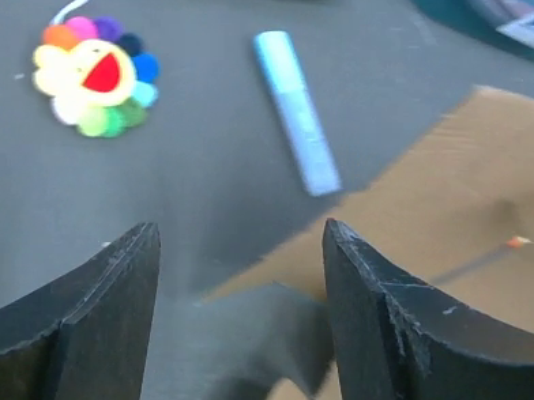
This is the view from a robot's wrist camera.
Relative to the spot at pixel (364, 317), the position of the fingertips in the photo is higher.
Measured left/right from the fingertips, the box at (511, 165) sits 10.4 cm to the right.
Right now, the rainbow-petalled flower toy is 18.1 cm from the gripper tips.
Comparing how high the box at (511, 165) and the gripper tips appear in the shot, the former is higher.
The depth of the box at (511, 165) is 20.2 cm.
